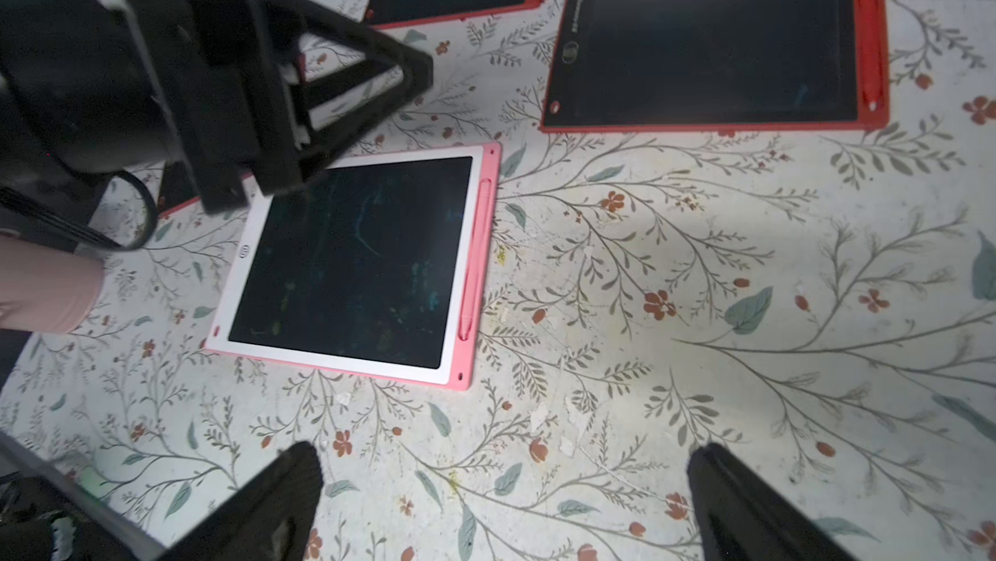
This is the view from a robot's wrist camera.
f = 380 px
The pink tablet located at (347, 261): how far in front of the fingers, along the direction the hand points?
A. 0.9 inches
B. 1.9 inches
C. 4.2 inches
D. 9.3 inches
=> D
Side of the stylus located at (475, 261) with respect to the end effector: left or right?
A. left
B. right
=> A
how far away is the stylus located at (475, 261) from the camera in this shot
A. 11.8 inches
B. 5.6 inches
C. 2.6 inches
=> A
Operator check: the pink tablet located at (347, 261) left or right of TCP?
A. left
B. right
=> A
